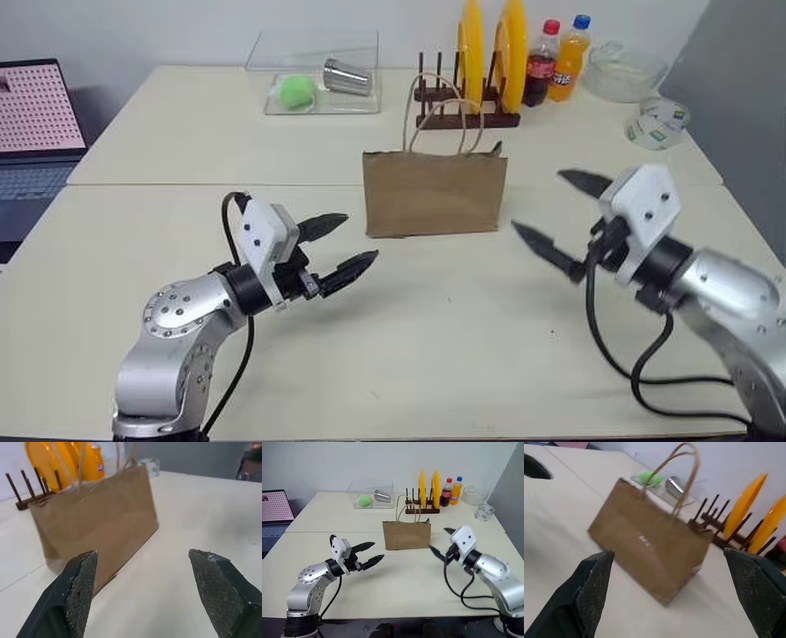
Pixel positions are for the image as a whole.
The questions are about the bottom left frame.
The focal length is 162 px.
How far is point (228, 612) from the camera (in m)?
0.065
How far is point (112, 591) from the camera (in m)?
0.209
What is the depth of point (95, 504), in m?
0.214
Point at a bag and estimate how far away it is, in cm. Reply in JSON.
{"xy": [98, 515], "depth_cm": 21.8}
